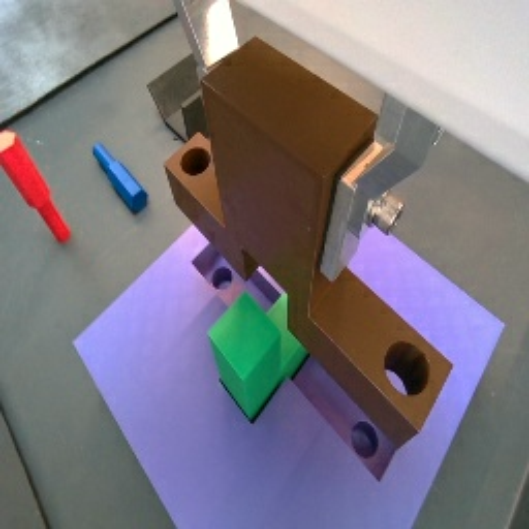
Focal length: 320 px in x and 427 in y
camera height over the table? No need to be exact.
It's 27cm up.
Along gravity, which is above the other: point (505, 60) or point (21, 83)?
It's point (505, 60).
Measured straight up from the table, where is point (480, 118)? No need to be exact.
Its height is 24cm.
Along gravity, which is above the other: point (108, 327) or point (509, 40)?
It's point (509, 40).
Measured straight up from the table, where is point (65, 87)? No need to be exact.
Its height is 0cm.
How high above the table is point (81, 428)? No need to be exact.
Its height is 0cm.
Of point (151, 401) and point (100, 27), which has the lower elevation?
Point (100, 27) is lower.
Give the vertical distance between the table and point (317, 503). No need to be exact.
It's 5cm up.
